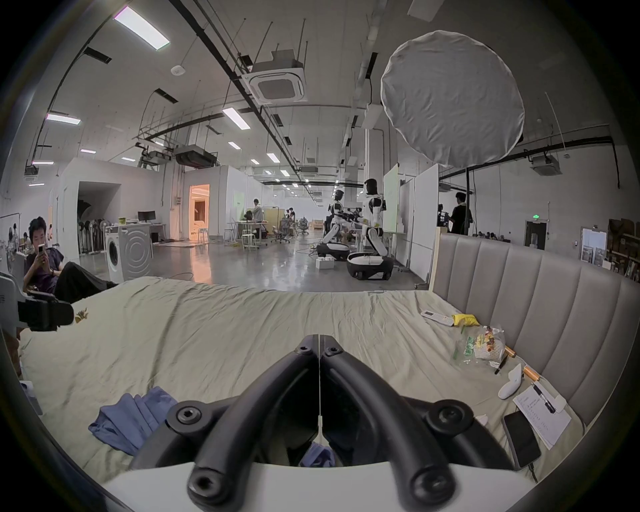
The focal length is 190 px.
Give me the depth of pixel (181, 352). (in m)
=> around 0.411 m
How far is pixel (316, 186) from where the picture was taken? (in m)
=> around 7.178 m
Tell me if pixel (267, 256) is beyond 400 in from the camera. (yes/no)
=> no
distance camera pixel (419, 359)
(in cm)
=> around 45.1 cm
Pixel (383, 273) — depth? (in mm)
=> around 2798 mm
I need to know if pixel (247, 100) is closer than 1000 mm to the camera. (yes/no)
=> no
